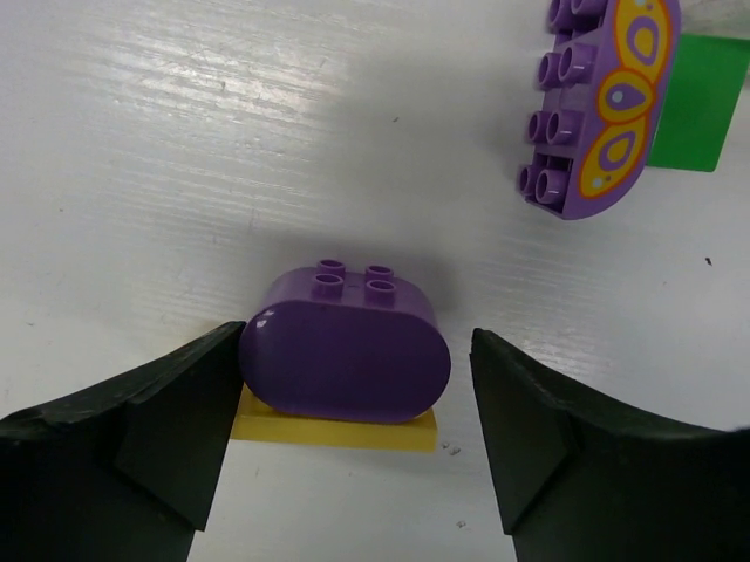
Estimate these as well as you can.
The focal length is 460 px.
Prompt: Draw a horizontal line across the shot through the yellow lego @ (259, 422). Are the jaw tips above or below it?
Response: Above

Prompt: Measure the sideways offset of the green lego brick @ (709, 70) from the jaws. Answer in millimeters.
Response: right by 88

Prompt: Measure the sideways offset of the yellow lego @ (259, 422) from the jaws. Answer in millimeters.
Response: left by 27

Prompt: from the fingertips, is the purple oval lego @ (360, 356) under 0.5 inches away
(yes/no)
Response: No

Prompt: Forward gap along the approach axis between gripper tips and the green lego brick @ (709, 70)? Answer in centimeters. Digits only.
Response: 3.1

